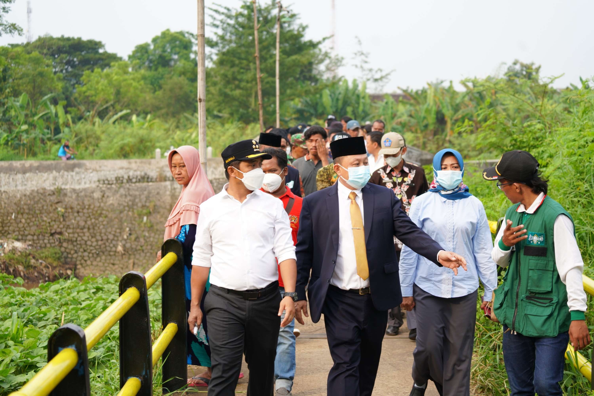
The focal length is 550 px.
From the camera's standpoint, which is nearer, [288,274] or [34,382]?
[34,382]

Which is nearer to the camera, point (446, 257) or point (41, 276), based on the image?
point (446, 257)

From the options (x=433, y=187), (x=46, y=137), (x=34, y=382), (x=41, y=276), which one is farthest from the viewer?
(x=46, y=137)

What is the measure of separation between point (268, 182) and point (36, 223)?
1465 cm

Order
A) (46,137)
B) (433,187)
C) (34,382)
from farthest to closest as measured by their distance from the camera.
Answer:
(46,137) → (433,187) → (34,382)

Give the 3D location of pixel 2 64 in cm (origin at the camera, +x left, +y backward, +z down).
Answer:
(1027, -1906, -466)

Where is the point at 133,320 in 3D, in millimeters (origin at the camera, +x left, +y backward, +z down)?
(961, -3211, 717)

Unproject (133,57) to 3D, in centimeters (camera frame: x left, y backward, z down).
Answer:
(1755, -5872, -1513)

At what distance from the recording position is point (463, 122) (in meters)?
19.8

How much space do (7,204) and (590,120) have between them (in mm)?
15718

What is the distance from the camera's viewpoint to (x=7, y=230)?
16.6 m

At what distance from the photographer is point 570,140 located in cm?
603

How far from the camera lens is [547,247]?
123 inches

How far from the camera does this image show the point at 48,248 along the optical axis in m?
16.8

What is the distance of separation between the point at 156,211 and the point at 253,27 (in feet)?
45.7

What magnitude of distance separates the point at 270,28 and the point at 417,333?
2635 centimetres

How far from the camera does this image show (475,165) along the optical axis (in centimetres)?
1041

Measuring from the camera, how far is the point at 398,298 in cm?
349

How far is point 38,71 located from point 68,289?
52.2 feet

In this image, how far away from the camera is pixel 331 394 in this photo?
3.37 m

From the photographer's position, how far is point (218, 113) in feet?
90.3

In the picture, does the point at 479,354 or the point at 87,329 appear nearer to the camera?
the point at 87,329

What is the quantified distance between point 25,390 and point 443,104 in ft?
67.7
